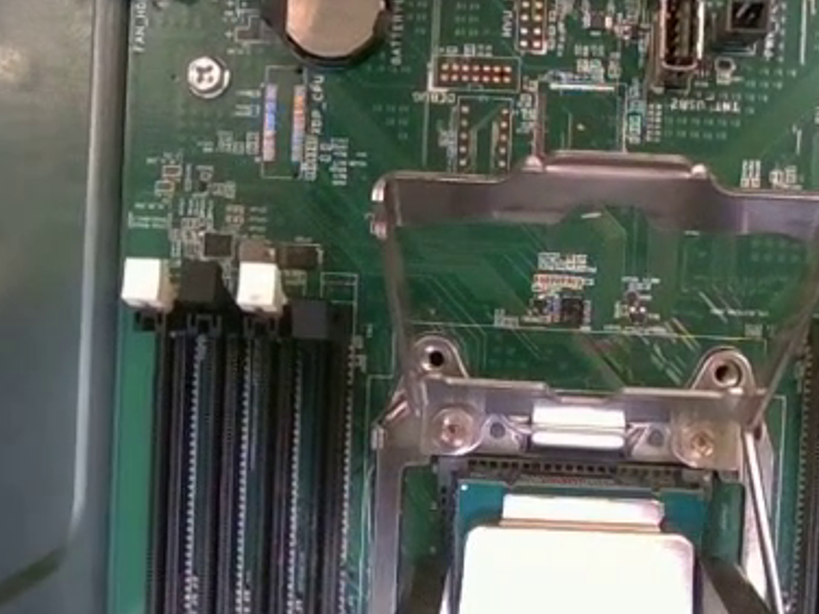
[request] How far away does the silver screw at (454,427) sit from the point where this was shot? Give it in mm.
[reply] about 160 mm
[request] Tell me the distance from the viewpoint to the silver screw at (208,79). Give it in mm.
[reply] about 166 mm
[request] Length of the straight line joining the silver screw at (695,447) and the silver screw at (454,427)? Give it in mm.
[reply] about 45 mm
